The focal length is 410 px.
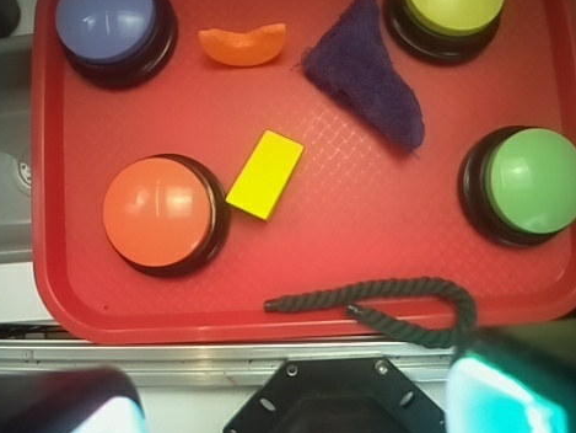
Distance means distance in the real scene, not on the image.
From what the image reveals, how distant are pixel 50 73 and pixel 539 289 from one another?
392 millimetres

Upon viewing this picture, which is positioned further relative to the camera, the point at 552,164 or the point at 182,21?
the point at 182,21

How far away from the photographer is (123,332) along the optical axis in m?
0.27

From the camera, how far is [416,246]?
0.943 ft

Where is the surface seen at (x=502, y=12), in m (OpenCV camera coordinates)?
(0.168, -0.161, 0.312)

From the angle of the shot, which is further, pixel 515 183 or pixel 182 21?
pixel 182 21

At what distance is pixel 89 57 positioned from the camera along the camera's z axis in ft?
0.91

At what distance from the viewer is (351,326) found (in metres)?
0.28

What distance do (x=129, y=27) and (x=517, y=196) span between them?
28.3 centimetres

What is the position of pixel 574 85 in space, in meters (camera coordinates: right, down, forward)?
(0.217, -0.101, 0.295)

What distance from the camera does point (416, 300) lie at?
281 mm

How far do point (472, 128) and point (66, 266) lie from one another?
0.31 m

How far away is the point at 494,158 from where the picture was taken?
26.8 centimetres

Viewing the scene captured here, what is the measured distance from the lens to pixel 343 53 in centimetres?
29.1

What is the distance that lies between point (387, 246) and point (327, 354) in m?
0.09

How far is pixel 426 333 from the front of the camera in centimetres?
27.3

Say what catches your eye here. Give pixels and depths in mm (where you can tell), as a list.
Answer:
- dark green rope [402,288]
- crescent [243,43]: 290 mm
